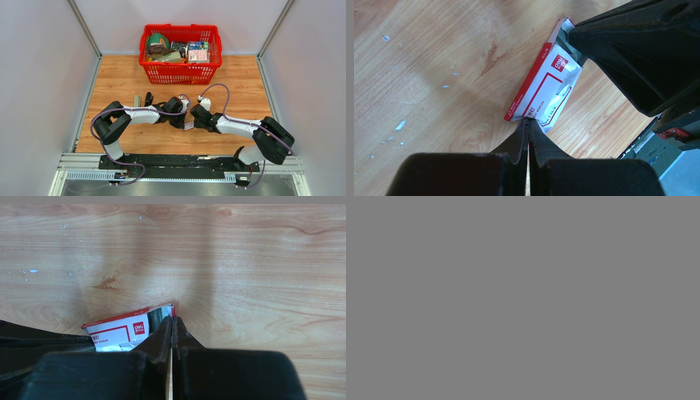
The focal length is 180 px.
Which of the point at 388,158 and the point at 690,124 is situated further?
the point at 388,158

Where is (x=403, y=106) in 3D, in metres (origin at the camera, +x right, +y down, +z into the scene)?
(-0.081, 0.004, 0.112)

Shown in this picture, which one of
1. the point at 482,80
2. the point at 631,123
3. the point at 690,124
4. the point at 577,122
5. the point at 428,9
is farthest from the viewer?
the point at 631,123

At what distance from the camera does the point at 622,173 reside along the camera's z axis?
0.105ft

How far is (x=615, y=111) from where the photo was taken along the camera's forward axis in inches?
7.79

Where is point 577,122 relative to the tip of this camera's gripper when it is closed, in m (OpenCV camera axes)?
(0.050, 0.006, 0.031)

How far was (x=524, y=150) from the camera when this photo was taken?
0.083 metres

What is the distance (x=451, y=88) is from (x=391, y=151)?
5.8 cm

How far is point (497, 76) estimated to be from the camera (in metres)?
0.131

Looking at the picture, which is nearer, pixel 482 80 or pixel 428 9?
pixel 428 9

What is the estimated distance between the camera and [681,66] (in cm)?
8.4

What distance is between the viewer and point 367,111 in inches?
4.14

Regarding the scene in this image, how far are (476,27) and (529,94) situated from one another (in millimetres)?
59

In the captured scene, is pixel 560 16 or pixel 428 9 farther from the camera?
pixel 560 16

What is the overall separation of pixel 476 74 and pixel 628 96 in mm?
104

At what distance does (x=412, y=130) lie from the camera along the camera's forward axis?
0.389 feet

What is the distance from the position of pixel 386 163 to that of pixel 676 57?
0.598 ft

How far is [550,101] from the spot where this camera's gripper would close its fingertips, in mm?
25

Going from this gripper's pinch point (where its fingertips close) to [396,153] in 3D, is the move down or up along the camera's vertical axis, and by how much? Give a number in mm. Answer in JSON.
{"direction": "down", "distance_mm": 20}

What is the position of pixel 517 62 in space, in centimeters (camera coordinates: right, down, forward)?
(-1.0, -2.8, 13.3)

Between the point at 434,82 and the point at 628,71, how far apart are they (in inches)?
4.97

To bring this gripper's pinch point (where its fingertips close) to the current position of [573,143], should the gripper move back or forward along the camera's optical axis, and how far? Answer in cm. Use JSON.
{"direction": "forward", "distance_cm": 3.8}

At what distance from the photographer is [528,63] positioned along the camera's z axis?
0.451 ft

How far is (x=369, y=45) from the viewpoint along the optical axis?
0.315 ft

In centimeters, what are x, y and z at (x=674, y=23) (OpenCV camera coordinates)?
(5.3, -2.8, 6.5)

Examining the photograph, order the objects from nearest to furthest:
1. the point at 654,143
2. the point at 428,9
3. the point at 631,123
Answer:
the point at 428,9 < the point at 631,123 < the point at 654,143

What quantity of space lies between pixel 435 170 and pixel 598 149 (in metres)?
0.208
